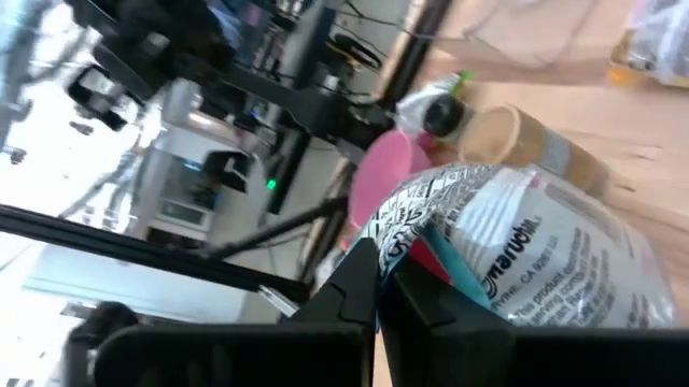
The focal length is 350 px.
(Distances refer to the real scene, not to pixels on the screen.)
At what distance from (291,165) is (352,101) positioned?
0.48 meters

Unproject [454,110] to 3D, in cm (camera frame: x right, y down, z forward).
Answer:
(10.9, -8.5, 34.7)

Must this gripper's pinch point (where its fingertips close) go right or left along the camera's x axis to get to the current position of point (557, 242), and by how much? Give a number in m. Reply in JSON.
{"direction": "right", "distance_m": 0.043}

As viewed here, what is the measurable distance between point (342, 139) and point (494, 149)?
43.8cm

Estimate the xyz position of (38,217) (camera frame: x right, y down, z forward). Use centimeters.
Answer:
(-49.9, 3.6, 56.2)

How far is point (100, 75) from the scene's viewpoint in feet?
1.02

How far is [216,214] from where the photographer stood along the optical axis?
4.65 m

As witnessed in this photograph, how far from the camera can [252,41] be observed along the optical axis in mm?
1074

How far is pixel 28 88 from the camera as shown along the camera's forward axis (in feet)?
9.35

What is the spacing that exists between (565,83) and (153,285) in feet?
14.03

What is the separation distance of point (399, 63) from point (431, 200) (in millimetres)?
676

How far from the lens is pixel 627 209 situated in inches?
10.63

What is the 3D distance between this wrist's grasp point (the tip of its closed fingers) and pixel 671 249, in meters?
0.25

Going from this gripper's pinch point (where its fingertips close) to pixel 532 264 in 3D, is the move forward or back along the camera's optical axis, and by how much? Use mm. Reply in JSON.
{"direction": "back", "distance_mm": 24}

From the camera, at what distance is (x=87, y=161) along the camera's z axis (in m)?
3.67

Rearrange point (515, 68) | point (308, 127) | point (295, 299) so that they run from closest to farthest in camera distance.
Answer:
point (515, 68), point (308, 127), point (295, 299)

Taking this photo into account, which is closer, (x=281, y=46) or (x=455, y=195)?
(x=455, y=195)

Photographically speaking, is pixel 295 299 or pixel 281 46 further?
pixel 281 46

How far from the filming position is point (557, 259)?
8.5 cm

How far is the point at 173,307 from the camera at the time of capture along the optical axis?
12.601 ft

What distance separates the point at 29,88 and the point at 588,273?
3948 mm

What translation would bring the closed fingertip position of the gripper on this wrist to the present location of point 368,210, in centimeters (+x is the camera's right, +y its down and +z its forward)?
(2.5, 0.4, 42.3)

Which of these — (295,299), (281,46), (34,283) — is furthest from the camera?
(34,283)

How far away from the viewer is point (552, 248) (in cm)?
8.6

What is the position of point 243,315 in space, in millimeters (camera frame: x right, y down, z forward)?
(-1153, 1369, 3969)

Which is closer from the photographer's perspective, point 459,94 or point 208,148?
point 459,94

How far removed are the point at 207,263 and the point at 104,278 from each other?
380.8 cm
